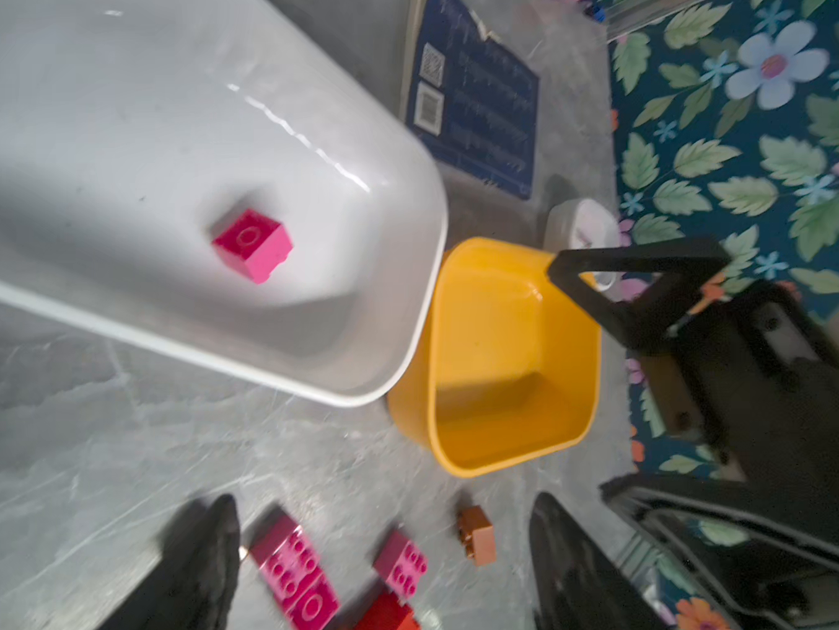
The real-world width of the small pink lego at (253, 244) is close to 1.4 inches.
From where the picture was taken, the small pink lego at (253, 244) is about 9.3 inches away.
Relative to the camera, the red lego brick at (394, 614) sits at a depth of 12.3 inches.
